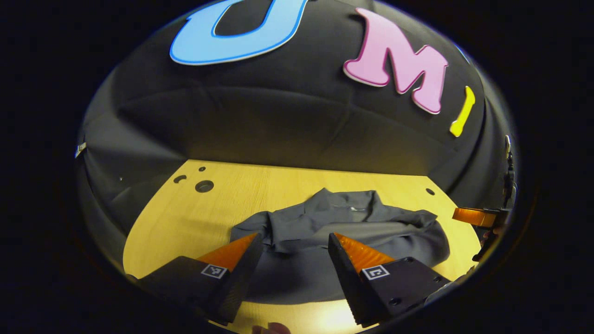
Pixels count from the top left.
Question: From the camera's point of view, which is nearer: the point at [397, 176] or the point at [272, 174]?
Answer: The point at [272, 174]

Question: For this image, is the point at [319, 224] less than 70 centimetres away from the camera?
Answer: Yes

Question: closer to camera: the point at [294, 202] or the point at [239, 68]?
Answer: The point at [239, 68]

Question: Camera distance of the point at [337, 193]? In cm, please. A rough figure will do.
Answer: Approximately 37 centimetres

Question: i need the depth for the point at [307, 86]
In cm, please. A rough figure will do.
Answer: Approximately 26 centimetres

